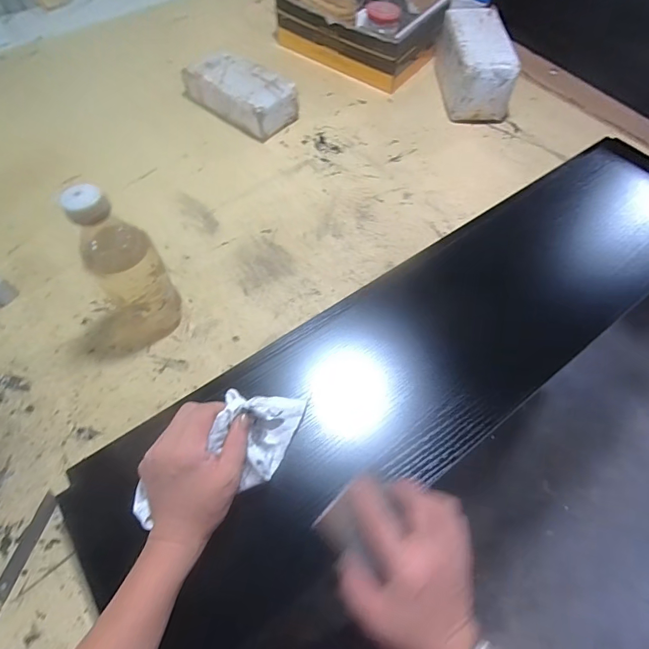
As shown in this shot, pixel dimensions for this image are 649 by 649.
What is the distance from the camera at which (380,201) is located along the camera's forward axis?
2.202 feet

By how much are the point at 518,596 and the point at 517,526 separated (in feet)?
0.613

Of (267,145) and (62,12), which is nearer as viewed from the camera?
(267,145)

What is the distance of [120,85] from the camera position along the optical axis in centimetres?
82.3

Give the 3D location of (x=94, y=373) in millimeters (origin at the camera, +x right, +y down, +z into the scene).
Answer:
(-298, 63, 516)

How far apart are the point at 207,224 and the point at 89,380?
0.952 feet

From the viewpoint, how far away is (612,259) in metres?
0.548

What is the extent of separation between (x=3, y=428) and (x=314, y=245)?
1.538 ft

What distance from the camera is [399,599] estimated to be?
0.321 meters

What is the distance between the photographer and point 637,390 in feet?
5.066

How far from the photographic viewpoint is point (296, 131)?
76.0cm

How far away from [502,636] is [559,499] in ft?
1.389

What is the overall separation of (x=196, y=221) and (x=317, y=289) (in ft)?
0.777

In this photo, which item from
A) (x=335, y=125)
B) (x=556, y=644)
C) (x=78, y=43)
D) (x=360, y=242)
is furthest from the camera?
(x=556, y=644)

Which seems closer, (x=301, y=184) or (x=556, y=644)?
(x=301, y=184)

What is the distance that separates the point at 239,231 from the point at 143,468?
0.390 metres

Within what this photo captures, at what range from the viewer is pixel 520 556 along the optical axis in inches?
46.36

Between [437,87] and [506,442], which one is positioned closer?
[437,87]

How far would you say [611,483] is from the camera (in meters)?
1.281

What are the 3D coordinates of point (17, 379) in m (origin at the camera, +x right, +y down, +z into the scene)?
(-0.395, 0.071, 0.512)

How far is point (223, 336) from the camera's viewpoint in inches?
21.32

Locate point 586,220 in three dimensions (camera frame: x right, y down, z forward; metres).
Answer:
(0.390, -0.154, 0.594)

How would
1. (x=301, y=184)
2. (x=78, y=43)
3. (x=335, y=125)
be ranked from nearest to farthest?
(x=301, y=184) < (x=335, y=125) < (x=78, y=43)
